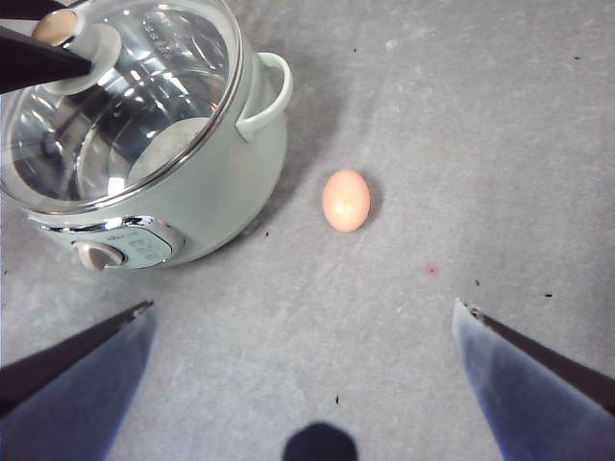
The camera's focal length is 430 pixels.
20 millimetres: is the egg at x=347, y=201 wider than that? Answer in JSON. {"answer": true}
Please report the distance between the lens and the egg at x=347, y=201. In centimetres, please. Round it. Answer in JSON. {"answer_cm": 37}
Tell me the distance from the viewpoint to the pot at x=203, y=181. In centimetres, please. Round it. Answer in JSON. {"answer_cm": 32}
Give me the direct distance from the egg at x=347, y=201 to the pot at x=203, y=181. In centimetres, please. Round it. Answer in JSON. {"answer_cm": 12}
